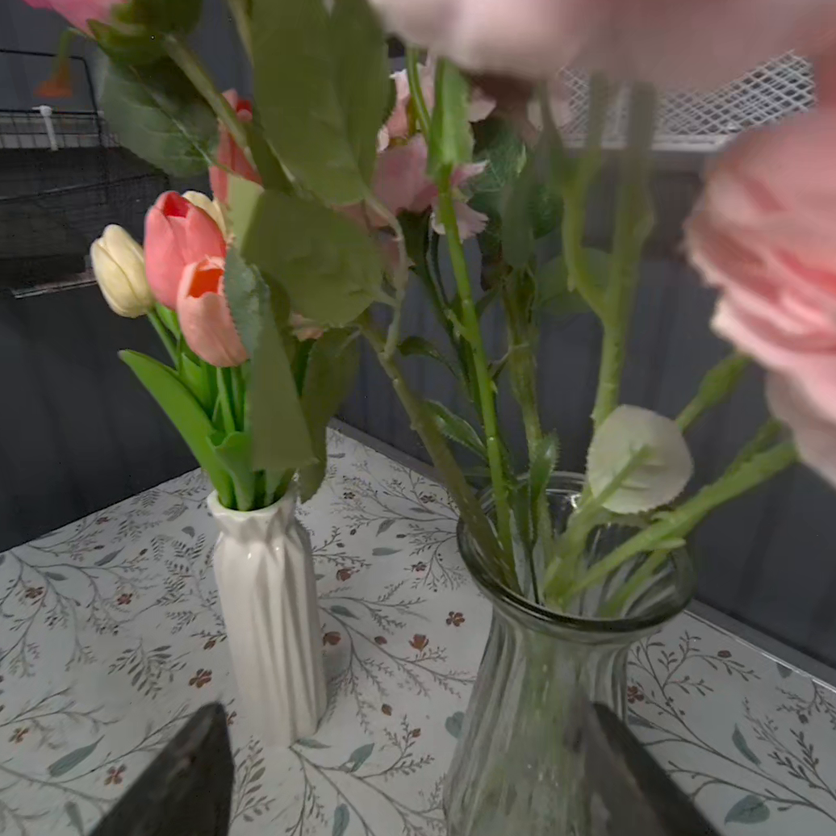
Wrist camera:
Quick sanity check: is the small pink bloom at (183,236) closer than 3.3 in to the end effector tips?
1: No 2: Yes
1
How much farther forward along the approach axis is the white ribbed vase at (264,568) than the fingertips?
1: 4.2 in 2: 12.4 in 3: 7.2 in
3
Left of the end effector or right of it, where's the white ribbed vase?
1: right 2: left
2
